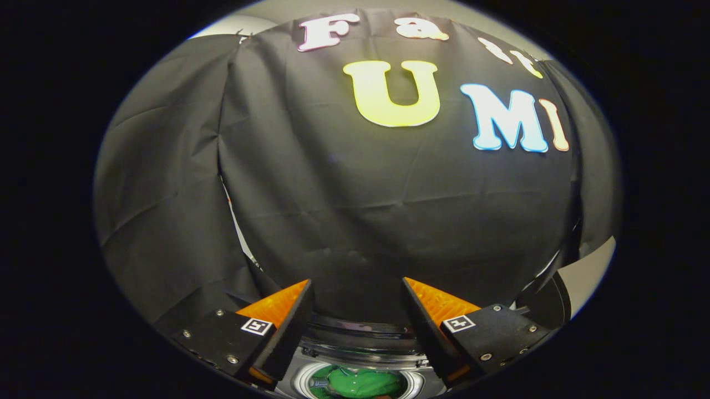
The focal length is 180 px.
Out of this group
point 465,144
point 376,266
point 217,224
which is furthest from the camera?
point 376,266

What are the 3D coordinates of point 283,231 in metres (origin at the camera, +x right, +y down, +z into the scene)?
(-0.258, 0.096, 0.563)

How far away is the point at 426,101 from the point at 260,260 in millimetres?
883

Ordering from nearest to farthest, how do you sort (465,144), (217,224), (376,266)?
1. (217,224)
2. (465,144)
3. (376,266)

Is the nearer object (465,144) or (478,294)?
(465,144)

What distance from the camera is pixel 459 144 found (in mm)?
519

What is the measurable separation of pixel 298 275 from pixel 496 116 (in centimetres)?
101.6

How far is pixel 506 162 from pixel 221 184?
1008 mm

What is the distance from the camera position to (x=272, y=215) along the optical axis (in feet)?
1.786

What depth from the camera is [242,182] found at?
19.54 inches

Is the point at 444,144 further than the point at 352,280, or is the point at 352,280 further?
the point at 352,280

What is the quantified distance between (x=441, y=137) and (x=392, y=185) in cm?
25.3

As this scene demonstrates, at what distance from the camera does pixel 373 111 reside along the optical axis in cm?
51.0

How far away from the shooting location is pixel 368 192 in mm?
565

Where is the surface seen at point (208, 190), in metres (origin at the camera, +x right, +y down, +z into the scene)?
(-0.486, -0.059, 0.426)

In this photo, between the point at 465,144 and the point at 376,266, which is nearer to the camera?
the point at 465,144

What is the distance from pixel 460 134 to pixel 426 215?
0.348m

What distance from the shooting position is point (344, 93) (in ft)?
1.596

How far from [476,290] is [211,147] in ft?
4.170

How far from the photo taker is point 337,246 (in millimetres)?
606

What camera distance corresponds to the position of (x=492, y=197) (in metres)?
0.544

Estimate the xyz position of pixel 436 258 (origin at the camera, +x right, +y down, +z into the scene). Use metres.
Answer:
(0.285, 0.221, 0.613)

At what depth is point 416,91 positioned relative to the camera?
1.573ft
